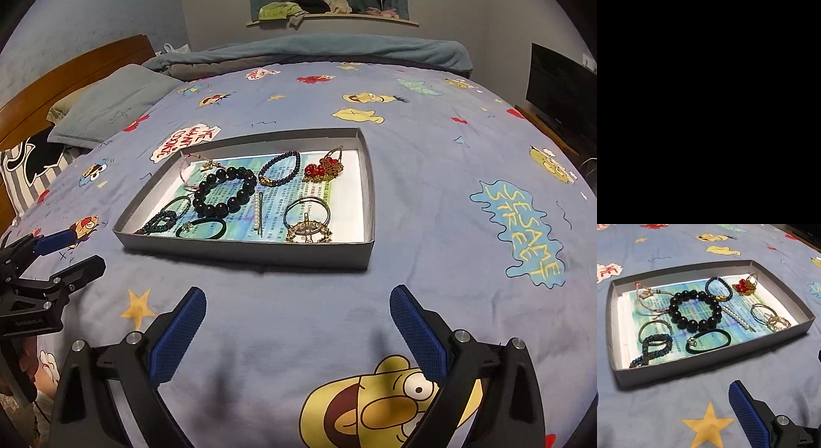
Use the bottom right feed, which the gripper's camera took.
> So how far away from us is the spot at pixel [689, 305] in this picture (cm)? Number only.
28.2
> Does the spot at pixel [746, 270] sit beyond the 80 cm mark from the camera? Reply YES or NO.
NO
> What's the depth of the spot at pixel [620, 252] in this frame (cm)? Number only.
41.5
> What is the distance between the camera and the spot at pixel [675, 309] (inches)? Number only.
10.1
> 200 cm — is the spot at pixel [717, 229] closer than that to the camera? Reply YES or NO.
YES
